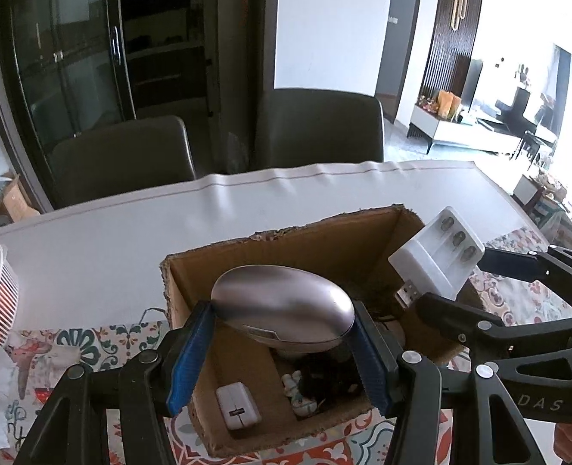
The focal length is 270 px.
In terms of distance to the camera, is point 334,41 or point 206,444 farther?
point 334,41

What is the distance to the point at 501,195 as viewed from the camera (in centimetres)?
58.0

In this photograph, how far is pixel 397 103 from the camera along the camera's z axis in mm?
2551

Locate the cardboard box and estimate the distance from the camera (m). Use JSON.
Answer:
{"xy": [282, 247], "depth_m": 0.222}

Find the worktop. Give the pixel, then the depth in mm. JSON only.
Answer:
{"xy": [110, 238], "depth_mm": 387}

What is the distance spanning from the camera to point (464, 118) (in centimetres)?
209.1

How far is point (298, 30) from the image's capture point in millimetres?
971

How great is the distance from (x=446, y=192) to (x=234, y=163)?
1377 millimetres

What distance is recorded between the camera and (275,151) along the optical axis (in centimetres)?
69.2

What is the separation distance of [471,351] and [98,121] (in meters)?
1.600

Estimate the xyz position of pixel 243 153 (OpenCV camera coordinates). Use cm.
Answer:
(-26.9, -50.7, 162.6)

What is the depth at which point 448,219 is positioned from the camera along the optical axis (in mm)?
161

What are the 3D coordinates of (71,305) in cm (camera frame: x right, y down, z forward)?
(-32.3, 10.8, 29.2)

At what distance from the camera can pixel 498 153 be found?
2513 mm

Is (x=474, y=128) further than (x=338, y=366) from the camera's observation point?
Yes

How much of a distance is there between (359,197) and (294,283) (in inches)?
17.17

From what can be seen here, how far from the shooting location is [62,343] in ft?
0.813

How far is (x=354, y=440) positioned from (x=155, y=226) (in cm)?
42.9
